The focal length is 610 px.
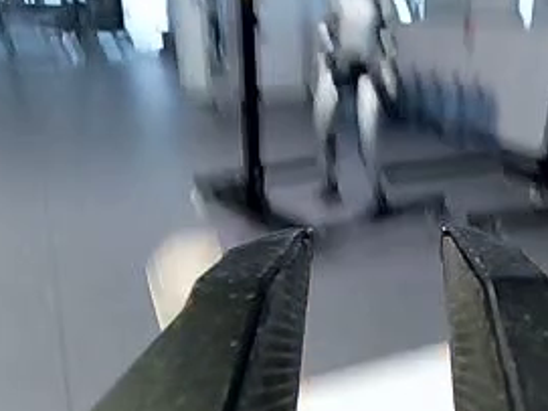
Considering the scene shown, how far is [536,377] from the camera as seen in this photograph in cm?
5.9

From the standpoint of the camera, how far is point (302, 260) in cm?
9.1

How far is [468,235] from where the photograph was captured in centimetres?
8.4

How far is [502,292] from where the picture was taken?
2.72 inches

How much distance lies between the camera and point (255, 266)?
8.1 centimetres

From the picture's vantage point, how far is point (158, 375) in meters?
0.066
